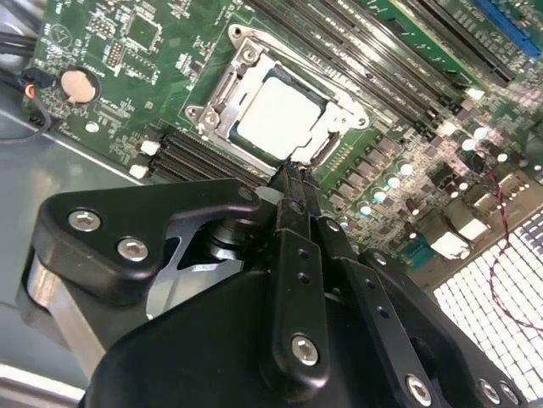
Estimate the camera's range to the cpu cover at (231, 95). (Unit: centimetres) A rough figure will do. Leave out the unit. 20
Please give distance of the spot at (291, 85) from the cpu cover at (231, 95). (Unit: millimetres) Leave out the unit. 37
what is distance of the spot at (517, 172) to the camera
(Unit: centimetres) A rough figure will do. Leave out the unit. 23
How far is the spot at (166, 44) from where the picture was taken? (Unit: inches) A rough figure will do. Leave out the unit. 8
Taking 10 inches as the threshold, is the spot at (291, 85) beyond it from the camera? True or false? False.
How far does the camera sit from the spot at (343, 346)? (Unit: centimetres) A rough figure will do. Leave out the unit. 8
